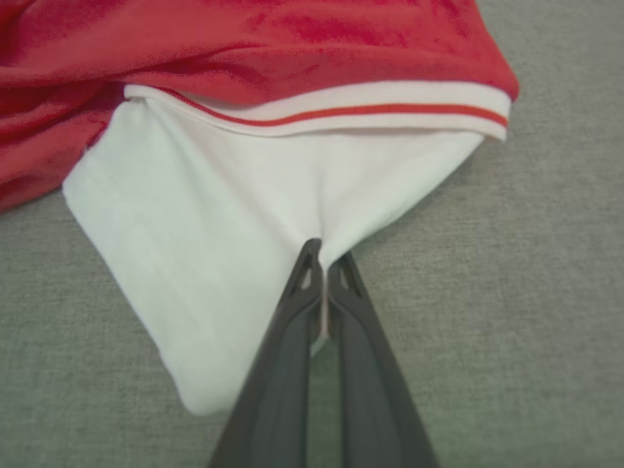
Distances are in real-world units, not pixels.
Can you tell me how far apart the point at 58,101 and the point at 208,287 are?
9.7 cm

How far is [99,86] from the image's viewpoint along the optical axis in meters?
0.125

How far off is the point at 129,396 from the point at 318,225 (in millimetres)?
80

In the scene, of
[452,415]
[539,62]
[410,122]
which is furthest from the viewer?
[539,62]

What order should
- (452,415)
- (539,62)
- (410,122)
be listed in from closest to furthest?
(452,415) → (410,122) → (539,62)

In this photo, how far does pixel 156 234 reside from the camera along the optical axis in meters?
0.111

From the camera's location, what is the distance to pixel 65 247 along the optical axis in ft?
0.394

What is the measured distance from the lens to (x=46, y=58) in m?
0.123

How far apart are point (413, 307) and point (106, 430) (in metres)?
0.102

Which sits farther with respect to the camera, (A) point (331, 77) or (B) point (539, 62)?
(B) point (539, 62)

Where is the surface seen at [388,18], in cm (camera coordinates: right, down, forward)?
(3.0, -8.6, 12.3)

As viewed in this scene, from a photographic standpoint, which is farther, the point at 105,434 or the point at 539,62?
the point at 539,62

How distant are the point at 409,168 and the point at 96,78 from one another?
0.119 m

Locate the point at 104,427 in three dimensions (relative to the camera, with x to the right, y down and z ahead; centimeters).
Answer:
(-6.3, 5.9, 9.7)

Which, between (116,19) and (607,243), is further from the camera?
(116,19)

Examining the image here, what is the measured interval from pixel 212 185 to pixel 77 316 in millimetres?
64

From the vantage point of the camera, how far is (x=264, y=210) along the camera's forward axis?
0.362 ft

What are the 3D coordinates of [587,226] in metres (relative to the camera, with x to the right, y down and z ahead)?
(0.100, -0.003, 0.107)

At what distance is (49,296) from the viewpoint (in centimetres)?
11.4

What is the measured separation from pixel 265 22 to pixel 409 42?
0.058 meters

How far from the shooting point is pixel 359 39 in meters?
0.122

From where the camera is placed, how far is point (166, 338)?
102 mm

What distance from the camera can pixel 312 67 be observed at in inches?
4.53
